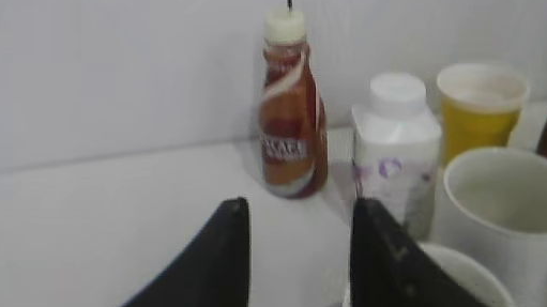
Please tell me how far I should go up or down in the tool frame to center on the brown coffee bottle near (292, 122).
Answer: The TCP, moving up or down in the gripper's frame to center on the brown coffee bottle near (292, 122), needs to go 95 mm down.
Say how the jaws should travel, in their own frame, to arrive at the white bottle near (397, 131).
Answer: The TCP reaches the white bottle near (397, 131) after a tool-frame translation of 72 mm right, 79 mm down and 227 mm forward.
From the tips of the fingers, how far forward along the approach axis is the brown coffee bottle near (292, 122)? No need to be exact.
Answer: Measured along the approach axis, the fingertips are short of the brown coffee bottle near (292, 122) by 277 mm.
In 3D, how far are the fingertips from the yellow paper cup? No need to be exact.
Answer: The distance from the fingertips to the yellow paper cup is 368 mm.
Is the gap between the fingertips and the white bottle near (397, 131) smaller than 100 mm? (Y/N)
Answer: N
